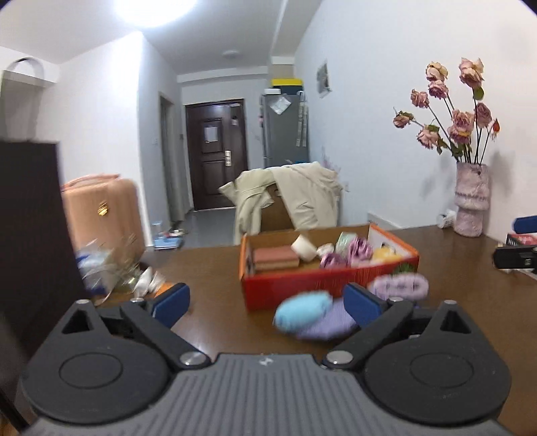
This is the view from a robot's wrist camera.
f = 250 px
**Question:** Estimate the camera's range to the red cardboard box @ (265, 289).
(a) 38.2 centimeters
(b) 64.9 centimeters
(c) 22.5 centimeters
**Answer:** (a) 38.2 centimeters

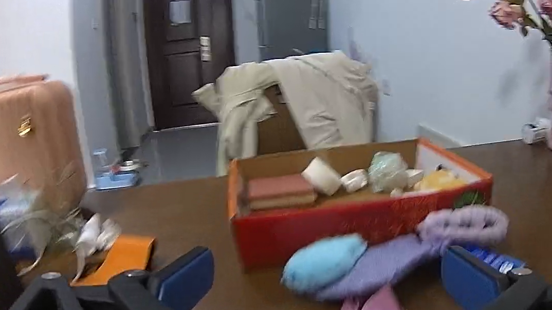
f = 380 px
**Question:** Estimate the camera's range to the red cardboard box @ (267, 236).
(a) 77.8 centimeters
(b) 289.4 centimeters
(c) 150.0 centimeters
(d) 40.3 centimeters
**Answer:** (d) 40.3 centimeters

